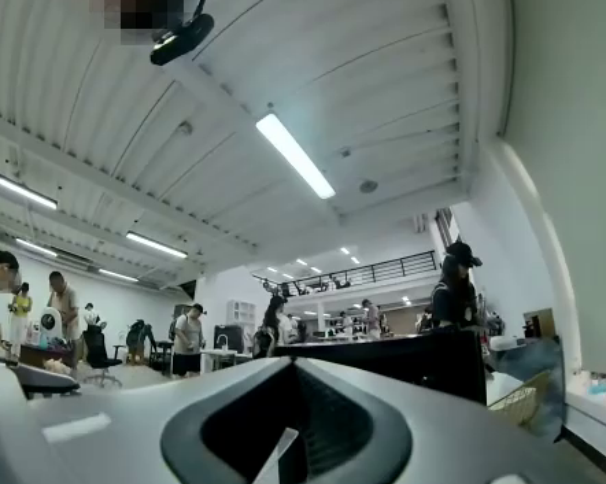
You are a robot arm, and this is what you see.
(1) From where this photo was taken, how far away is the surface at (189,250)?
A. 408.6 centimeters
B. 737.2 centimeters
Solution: A
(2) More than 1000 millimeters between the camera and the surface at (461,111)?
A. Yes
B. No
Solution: A
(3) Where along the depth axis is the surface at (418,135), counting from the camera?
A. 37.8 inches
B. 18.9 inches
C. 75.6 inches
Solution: C
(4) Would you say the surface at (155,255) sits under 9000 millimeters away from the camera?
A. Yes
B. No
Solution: A
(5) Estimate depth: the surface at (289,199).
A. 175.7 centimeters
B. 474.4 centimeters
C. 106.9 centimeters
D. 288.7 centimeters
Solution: D
